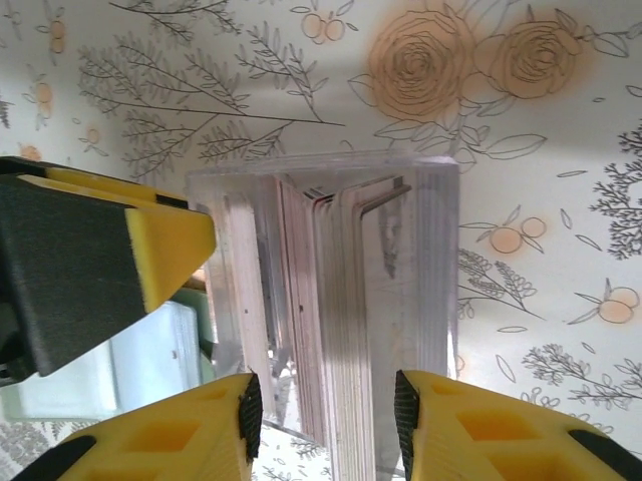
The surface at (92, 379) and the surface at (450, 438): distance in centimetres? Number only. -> 25.9
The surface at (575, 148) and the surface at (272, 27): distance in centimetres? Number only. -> 13.2
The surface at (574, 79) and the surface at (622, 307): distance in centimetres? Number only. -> 8.6
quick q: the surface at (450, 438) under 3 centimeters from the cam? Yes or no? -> No
